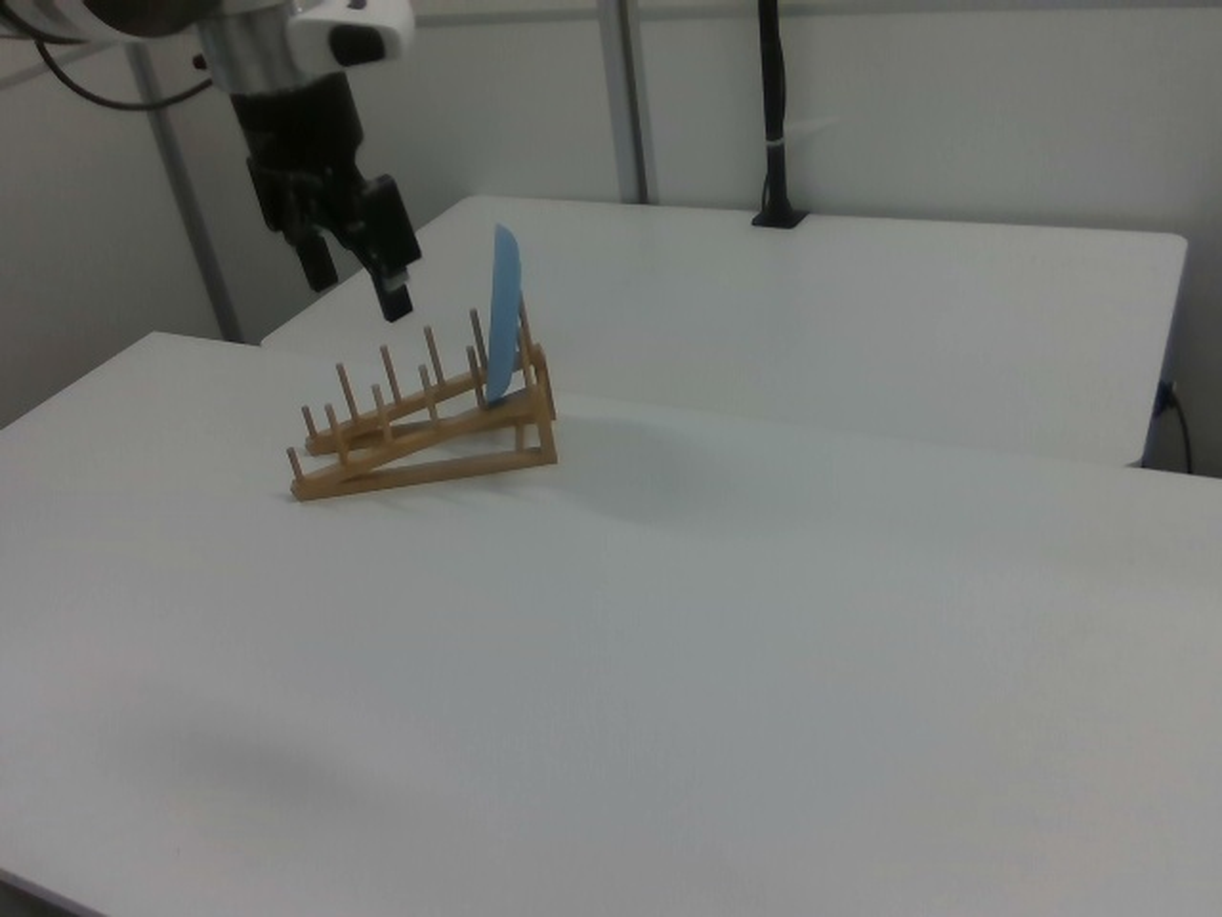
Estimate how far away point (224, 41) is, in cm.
69.7
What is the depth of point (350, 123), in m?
0.757
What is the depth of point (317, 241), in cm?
85.6
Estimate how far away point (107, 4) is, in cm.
60.3
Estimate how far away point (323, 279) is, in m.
0.870
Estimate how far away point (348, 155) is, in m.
0.759
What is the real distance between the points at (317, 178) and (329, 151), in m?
0.028
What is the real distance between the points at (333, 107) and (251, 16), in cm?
7.6
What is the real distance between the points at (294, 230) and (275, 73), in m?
0.140
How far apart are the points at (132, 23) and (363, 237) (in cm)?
20.4
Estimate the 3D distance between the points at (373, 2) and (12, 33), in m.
0.209
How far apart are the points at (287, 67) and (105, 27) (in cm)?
11.4
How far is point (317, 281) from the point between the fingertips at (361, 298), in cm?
4.5
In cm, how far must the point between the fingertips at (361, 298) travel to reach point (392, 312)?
5.1
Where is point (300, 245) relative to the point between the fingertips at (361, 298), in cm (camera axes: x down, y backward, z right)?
-4.0, -0.4, -4.6
